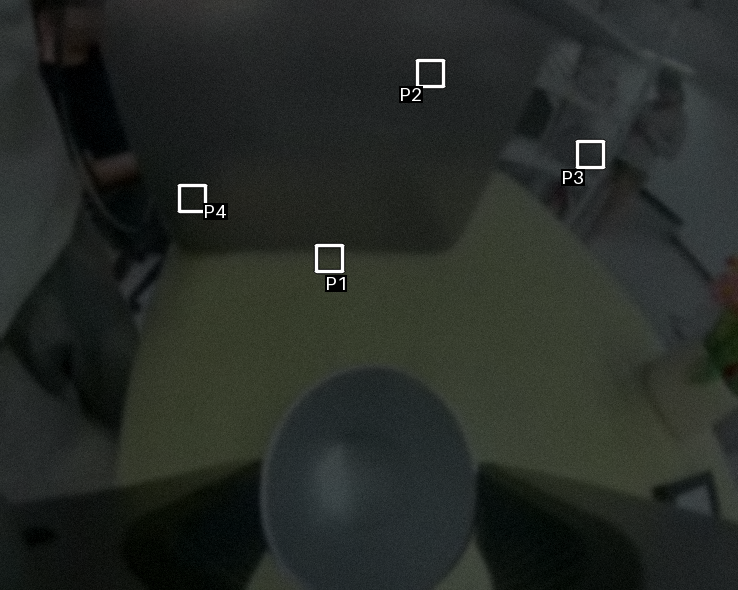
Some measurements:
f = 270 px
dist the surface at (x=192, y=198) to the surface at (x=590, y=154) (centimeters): 212
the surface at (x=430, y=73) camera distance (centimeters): 17
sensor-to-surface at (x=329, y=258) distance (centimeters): 28
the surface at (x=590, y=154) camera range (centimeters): 138
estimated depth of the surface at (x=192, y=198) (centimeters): 22
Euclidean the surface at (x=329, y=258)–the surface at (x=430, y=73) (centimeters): 19
